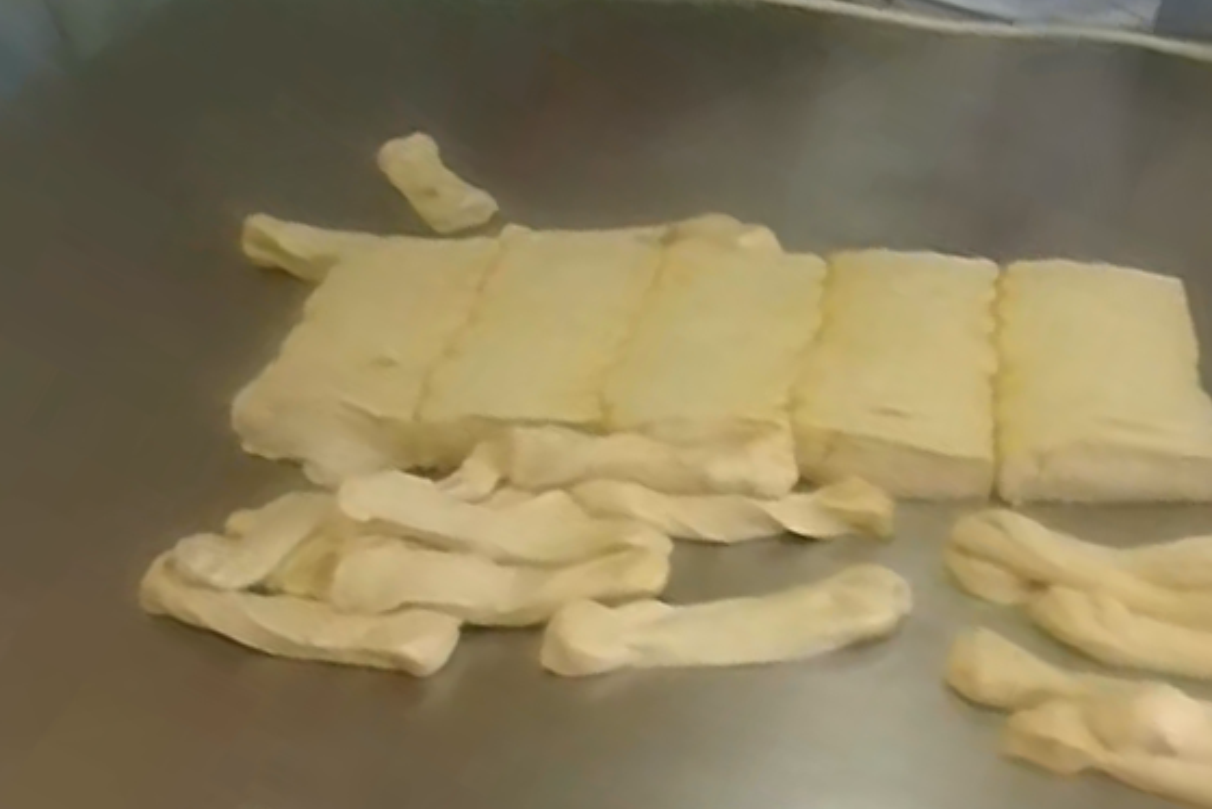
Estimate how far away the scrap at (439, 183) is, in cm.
86.5
